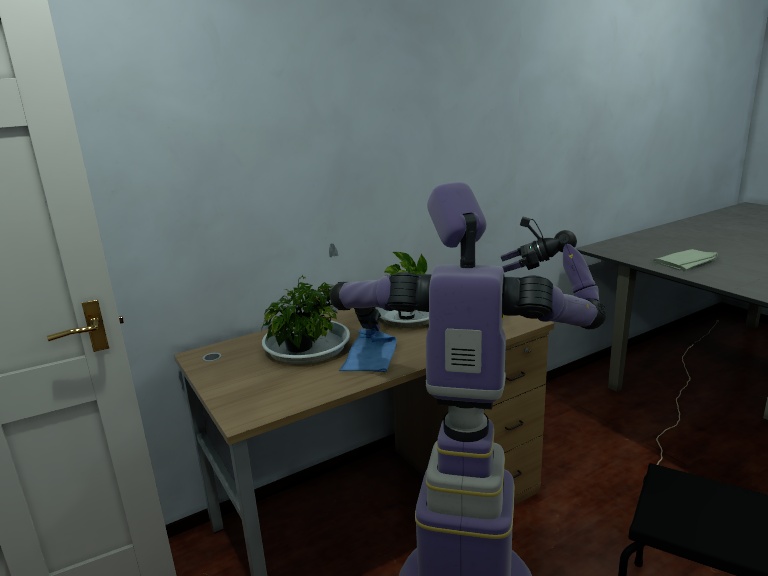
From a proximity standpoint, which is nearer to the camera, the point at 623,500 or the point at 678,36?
the point at 623,500

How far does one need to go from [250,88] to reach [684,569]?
7.153 feet

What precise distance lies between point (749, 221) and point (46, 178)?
3.370 m

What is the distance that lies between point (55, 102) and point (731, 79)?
344.6 cm

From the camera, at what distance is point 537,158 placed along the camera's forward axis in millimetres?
2730

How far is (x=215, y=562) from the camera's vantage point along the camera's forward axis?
2.128m

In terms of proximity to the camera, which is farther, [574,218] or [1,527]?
[574,218]

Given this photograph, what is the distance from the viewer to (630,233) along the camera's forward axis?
10.330 feet

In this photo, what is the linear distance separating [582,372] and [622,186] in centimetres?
103.2

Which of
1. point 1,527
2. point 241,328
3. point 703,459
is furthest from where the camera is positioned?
point 703,459

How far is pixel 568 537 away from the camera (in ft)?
7.078

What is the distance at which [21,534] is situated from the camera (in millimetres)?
1720

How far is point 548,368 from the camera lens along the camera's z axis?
10.491ft

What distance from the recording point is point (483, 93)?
8.092 ft

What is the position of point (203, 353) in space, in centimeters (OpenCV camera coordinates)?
(-62.2, 22.6, 203.2)

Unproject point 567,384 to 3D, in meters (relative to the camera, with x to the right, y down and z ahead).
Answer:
(0.987, 0.519, 3.172)

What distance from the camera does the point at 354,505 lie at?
237.1cm

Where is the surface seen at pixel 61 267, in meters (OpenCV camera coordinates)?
(-0.863, -0.055, 1.578)

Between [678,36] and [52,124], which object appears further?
[678,36]

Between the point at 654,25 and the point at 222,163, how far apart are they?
2258 millimetres

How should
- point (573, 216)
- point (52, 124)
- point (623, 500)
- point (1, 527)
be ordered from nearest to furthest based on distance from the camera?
point (52, 124) → point (1, 527) → point (623, 500) → point (573, 216)

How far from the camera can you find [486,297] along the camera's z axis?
1.400 metres

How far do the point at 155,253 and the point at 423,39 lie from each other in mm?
1267
